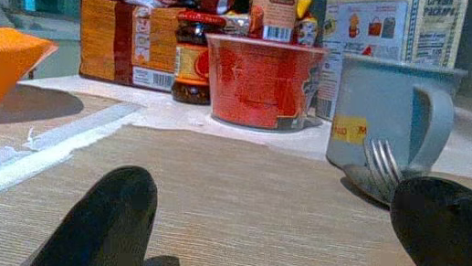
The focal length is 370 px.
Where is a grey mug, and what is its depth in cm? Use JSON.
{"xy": [393, 120], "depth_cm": 23.0}
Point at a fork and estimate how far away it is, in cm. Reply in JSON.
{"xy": [382, 171], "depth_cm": 22.1}
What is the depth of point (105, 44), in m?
0.502
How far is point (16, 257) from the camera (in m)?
0.123
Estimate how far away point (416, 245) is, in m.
0.092
